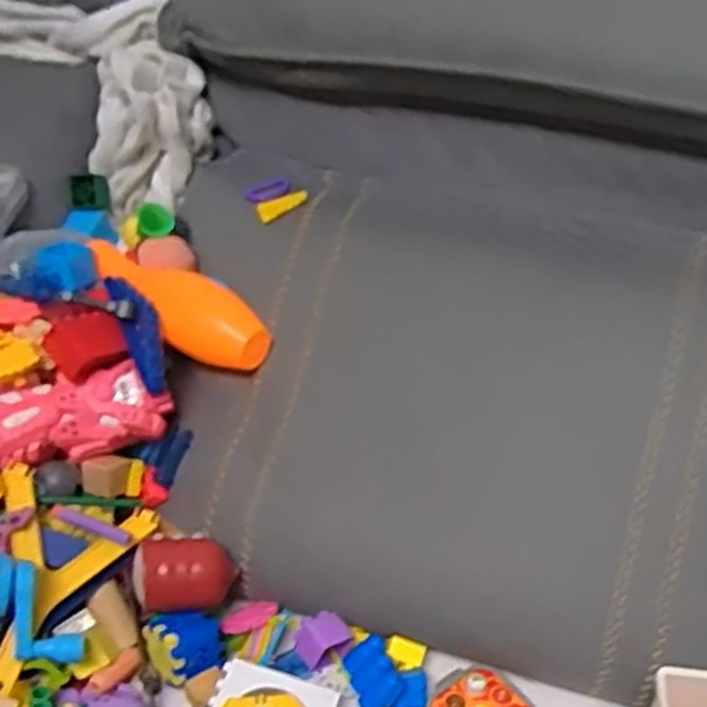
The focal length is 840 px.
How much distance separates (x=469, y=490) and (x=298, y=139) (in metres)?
0.37

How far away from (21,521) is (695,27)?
67.2cm

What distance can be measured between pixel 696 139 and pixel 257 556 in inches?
20.87

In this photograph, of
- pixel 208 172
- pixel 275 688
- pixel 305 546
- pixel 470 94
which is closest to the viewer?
pixel 275 688

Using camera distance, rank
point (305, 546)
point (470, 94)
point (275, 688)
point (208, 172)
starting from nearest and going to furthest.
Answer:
point (275, 688)
point (305, 546)
point (470, 94)
point (208, 172)

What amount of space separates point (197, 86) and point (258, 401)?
0.32 m

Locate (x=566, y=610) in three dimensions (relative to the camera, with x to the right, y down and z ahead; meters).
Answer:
(0.188, 0.225, 0.698)

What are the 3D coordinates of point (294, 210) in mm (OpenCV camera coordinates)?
(-50, -124, 847)

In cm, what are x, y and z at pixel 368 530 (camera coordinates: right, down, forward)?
(1.3, 15.9, 74.4)

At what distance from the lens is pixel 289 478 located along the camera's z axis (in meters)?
0.74

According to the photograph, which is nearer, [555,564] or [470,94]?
[555,564]

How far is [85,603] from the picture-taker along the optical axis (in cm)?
70.0

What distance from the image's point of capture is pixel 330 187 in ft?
2.83

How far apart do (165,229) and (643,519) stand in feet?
1.70

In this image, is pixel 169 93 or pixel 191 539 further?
pixel 169 93

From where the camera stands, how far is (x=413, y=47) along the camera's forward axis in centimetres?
79.0

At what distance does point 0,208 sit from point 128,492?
289 millimetres

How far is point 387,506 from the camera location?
0.75 meters

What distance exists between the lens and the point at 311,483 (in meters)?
0.74

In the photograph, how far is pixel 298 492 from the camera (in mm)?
742

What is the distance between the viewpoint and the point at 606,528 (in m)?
0.71

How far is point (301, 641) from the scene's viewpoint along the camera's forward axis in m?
0.70

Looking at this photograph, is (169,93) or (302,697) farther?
(169,93)
